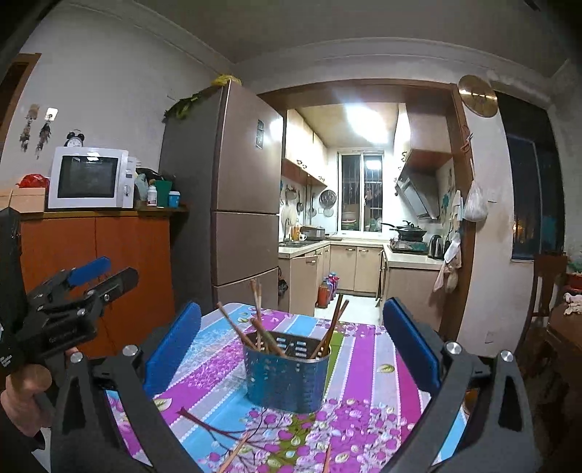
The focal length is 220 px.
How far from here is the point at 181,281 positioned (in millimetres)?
1107

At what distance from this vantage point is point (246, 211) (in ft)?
3.713

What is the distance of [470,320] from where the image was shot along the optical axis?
1.081 m

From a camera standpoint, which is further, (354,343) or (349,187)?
(349,187)

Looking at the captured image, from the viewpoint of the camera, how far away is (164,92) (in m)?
1.095

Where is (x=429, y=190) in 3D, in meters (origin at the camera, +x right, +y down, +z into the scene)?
(1.392, -0.513, 1.912)

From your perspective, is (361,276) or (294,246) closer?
(294,246)

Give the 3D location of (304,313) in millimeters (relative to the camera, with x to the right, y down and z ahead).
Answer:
(118, 705, 2103)

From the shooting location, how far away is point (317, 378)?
306 millimetres

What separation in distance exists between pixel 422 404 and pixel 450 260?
4.041ft

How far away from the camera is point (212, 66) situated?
1388 mm

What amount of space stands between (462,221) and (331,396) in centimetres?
138.3

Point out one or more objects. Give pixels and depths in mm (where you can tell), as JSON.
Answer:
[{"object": "flowered tablecloth", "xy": [368, 367], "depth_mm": 453}, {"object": "loose chopsticks", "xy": [233, 452]}]

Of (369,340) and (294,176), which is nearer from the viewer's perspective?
(369,340)

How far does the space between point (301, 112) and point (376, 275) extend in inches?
92.51

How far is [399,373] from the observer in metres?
0.412

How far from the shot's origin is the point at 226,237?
1.016m

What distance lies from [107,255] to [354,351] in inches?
37.76
